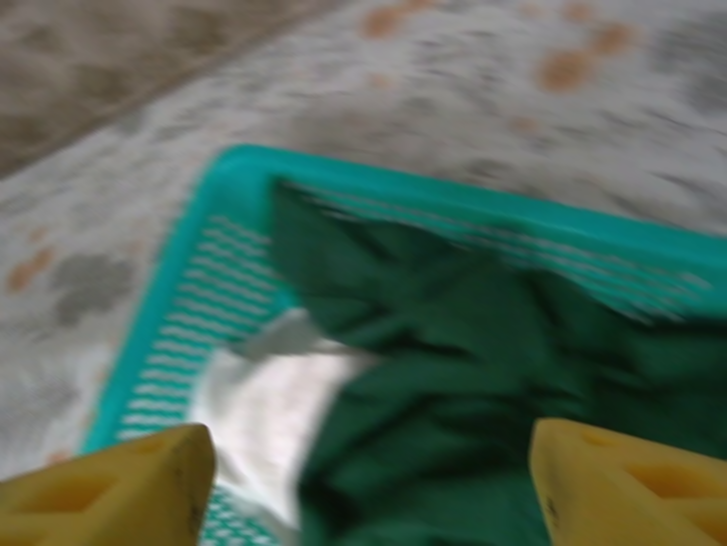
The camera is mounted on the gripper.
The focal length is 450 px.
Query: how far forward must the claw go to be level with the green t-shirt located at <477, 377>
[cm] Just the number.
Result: 10.7
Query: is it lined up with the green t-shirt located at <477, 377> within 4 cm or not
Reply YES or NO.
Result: NO
